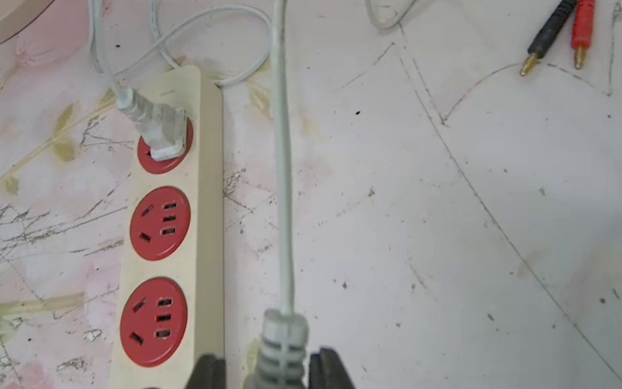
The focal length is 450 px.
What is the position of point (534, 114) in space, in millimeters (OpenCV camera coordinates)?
(106, -38, 228)

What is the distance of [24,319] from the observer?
11.13 inches

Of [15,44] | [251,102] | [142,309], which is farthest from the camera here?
[15,44]

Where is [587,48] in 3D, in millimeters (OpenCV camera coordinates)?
(132, -67, 226)

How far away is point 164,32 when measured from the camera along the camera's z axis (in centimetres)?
32.9

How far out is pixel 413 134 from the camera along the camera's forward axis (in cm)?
24.3

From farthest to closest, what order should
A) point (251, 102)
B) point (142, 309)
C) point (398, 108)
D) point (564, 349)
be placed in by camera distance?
point (251, 102) > point (398, 108) > point (142, 309) > point (564, 349)

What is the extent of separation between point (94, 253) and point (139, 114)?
111 millimetres

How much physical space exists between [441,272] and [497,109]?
81mm

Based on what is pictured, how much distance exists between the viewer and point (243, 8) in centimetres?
30.5

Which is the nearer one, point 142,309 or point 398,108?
point 142,309

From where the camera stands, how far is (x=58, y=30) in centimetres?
37.3

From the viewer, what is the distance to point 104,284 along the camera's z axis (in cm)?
27.3

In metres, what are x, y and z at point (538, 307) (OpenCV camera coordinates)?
(0.091, 0.040, 0.205)

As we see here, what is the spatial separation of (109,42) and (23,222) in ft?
0.473

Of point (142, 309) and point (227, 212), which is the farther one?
point (227, 212)

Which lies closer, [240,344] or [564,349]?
[564,349]

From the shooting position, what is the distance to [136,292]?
22.7cm

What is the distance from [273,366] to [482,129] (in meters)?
0.177

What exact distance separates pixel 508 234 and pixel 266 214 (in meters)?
0.118

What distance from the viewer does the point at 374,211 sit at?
0.779ft

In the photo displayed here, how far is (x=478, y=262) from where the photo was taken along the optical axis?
21.7 centimetres

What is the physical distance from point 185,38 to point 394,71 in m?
0.159
